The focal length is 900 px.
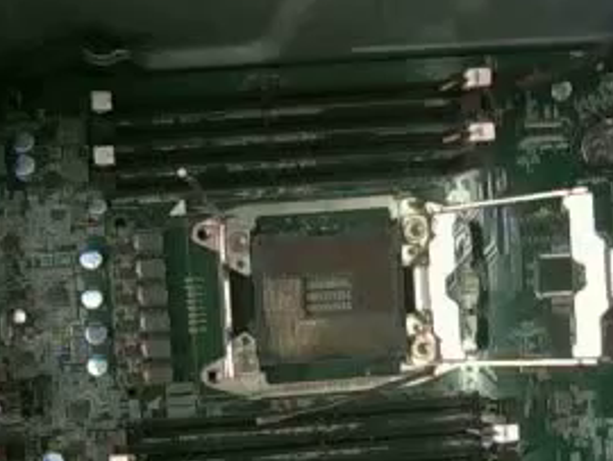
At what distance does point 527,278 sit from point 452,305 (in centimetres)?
3.8

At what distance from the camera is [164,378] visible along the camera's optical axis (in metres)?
0.342

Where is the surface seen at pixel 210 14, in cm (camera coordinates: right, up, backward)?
(-3.2, 6.9, -29.7)

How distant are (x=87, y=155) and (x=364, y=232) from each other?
0.112 meters

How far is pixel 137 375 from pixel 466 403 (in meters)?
0.130

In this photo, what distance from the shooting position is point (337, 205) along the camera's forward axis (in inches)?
14.24

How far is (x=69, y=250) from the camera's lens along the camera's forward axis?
0.341m

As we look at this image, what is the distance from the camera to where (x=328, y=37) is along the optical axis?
1.117 ft

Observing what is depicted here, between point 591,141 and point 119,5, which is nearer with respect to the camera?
point 119,5

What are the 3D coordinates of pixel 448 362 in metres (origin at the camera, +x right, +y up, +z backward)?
(0.054, -0.052, -0.359)

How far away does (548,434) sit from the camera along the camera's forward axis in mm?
371

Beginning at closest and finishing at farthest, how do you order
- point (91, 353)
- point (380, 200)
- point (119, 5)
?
point (119, 5) < point (91, 353) < point (380, 200)

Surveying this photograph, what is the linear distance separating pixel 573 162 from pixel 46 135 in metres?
0.208

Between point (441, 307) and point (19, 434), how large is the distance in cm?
17.1

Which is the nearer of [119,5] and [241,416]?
[119,5]

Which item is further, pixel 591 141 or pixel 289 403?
pixel 591 141

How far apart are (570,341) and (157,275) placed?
0.167m

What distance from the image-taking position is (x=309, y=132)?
36.2 cm

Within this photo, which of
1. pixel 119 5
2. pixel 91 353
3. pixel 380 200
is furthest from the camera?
pixel 380 200

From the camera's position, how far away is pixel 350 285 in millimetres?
359

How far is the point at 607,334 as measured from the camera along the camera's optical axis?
32.7 cm

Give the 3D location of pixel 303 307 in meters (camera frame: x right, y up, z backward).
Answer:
(-0.002, -0.030, -0.355)

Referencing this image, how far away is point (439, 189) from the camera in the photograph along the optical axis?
1.211ft
